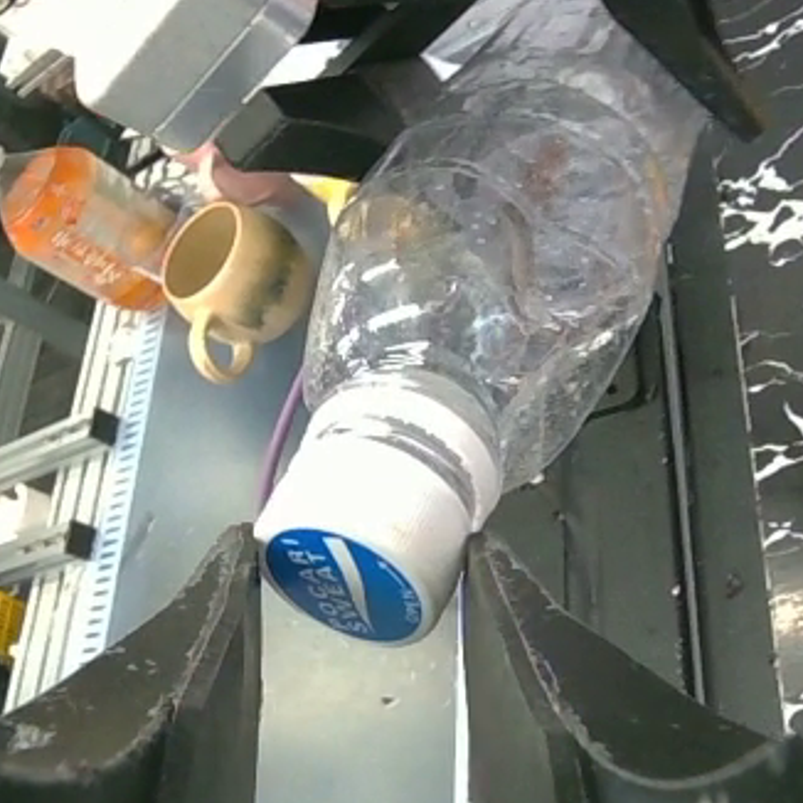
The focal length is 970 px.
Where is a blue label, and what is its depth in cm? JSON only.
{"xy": [331, 577], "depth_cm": 13.4}
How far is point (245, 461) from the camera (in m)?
0.73
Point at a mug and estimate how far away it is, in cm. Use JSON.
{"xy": [237, 274], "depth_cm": 68.7}
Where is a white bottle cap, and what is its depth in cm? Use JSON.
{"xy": [363, 528], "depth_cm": 12.8}
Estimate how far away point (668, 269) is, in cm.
55.7
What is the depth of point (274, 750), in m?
0.10
